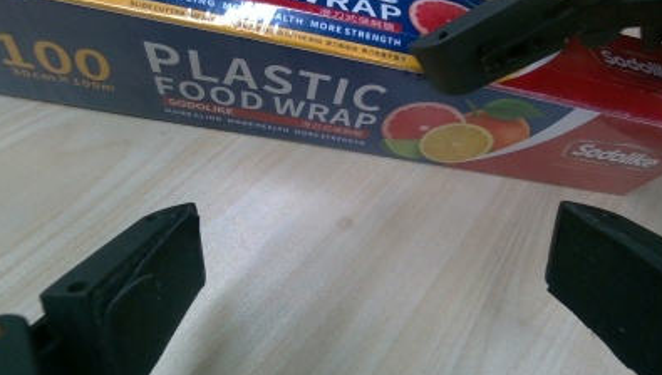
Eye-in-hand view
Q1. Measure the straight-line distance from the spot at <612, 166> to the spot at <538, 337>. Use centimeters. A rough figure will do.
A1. About 9 cm apart.

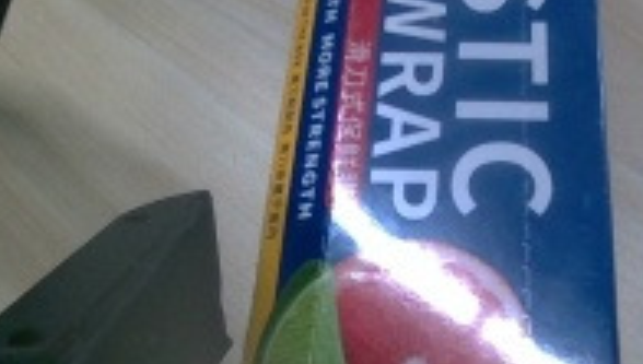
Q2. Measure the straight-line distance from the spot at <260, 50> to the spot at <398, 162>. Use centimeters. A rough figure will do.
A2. About 10 cm apart.

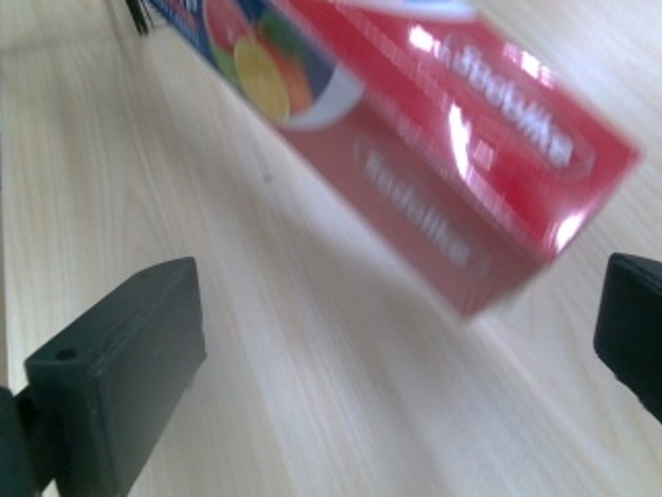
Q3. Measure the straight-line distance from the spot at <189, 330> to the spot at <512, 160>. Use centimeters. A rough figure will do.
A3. About 9 cm apart.

